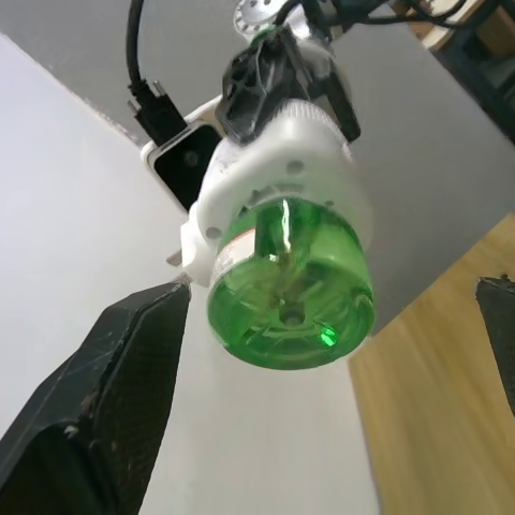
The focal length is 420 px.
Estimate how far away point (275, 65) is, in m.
0.17
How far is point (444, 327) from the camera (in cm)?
49.1
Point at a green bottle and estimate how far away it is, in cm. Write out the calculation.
Location: (292, 299)
Edge pixels: (278, 198), (298, 368)
Size in the image = √((298 - 278)² + (368 - 198)²) = 171 px
Actual size ≈ 5.0 cm
Depth = focal length × actual size / size in the image = 420 × 5.0 / 171 = 12.3 cm
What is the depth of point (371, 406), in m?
0.51
